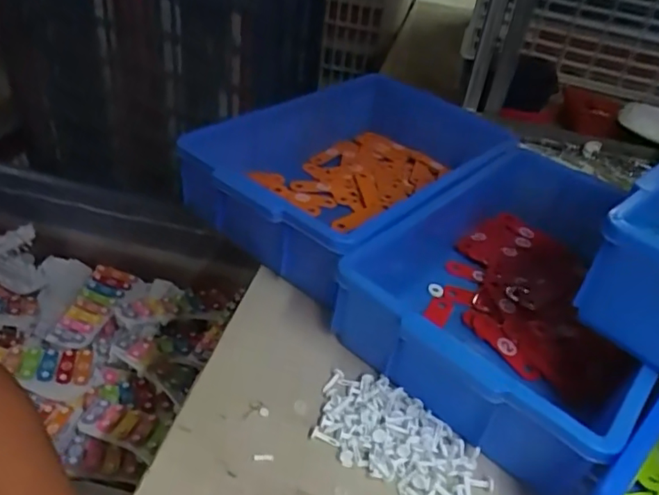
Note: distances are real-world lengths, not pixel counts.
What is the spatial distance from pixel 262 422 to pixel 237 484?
55 millimetres

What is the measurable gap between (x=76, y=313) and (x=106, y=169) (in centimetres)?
37.6

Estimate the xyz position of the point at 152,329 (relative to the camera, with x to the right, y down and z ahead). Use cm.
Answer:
(-35.4, 16.3, 108.6)

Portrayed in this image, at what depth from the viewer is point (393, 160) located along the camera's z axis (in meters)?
0.78

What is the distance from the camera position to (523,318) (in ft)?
1.80

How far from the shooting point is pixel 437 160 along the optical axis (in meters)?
0.77

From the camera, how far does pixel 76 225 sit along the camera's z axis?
1.16m

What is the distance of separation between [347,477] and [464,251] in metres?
0.33

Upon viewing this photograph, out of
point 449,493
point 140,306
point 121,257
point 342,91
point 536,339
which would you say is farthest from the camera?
point 121,257

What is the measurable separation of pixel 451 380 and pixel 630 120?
2.410 ft

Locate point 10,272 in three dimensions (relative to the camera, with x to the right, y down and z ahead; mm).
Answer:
(-665, 51, 1132)

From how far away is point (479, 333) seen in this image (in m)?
0.54

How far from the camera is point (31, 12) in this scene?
3.648 ft

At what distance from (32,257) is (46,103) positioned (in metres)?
0.35

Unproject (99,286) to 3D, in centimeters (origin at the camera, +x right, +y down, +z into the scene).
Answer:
(-46.9, 8.0, 111.0)

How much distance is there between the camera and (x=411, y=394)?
470 millimetres

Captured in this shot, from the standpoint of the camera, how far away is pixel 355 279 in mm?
443

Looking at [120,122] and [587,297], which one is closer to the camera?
[587,297]

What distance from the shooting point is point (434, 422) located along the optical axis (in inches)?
17.77

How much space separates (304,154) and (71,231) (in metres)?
0.69

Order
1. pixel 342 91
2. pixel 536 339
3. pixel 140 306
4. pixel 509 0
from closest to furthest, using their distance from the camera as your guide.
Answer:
pixel 536 339 < pixel 342 91 < pixel 509 0 < pixel 140 306

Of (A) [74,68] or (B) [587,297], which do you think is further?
(A) [74,68]

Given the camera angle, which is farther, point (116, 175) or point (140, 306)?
point (116, 175)
